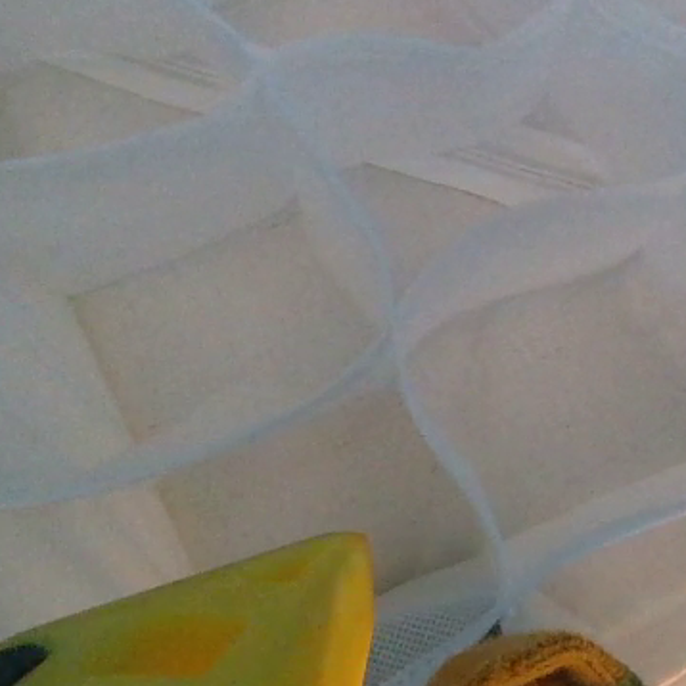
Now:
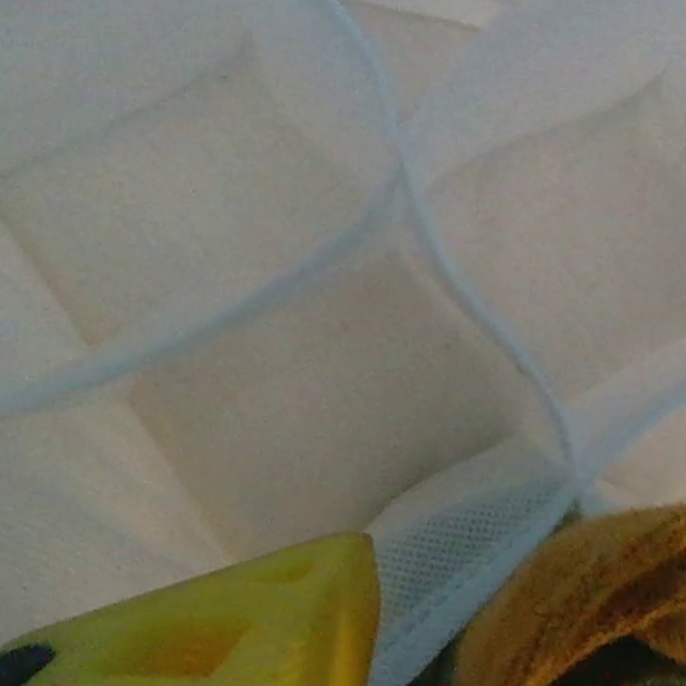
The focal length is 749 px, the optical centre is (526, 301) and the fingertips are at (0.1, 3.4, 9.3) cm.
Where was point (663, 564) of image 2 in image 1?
[540, 678]
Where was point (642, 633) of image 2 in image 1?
out of view
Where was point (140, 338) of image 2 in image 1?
[175, 438]
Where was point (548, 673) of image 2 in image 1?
out of view
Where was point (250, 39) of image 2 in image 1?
[297, 199]
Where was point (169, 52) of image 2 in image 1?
[234, 206]
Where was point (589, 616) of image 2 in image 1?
out of view
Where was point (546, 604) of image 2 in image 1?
out of view
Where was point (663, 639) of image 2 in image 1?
out of view
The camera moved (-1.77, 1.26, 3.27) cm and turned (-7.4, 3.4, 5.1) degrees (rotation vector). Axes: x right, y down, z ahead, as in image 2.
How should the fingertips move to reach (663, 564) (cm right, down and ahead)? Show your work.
Match in image 1: (540, 678)
Lens distortion: small
With the camera's turn undone = (540, 678) rotated by (7.4, -3.4, -5.1) degrees = (523, 563)
Disparity in x = 523 − 663 = -140 px
Pixels from centre = 523 − 526 = -3 px
Depth = (focal length × move right − pixels from centre × move ahead) ÷ disparity = (749 × (-1.77) − (-3) × 3.27) ÷ (-140) = (-1325.73 − (-9.81)) ÷ (-140) = -1315.92 ÷ (-140) = 9.4 cm
Right of the camera = (x − centre x) × depth ÷ focal length = (663 − 526) × 9.4 ÷ 749 = 1.7 cm
Down from the camera = (y − centre y) × depth ÷ focal length = (564 − 301) × 9.4 ÷ 749 = 3.3 cm
From the fingertips = (right, down, depth) − fingertips = (1.7, 3.3, 9.4) − (0.1, 3.4, 9.3) = (1.6, -0.1, 0.1) cm
Would closing now pinch that exact spot? yes
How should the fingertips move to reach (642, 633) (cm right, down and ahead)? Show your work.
Match in image 1: out of view, so can't triangulate
Estimated depth ≈ 10.2 cm
Right of the camera = (x − centre x) × depth ÷ focal length = (642 − 526) × 10.2 ÷ 749 = 1.6 cm
Down from the camera = (y − centre y) × depth ÷ focal length = (633 − 301) × 10.2 ÷ 749 = 4.5 cm
From the fingertips = (right, down, depth) − fingertips = (1.6, 4.5, 10.2) − (0.1, 3.4, 9.3) = (1.5, 1.1, 0.9) cm
Would closing now pinch that exact spot? maybe
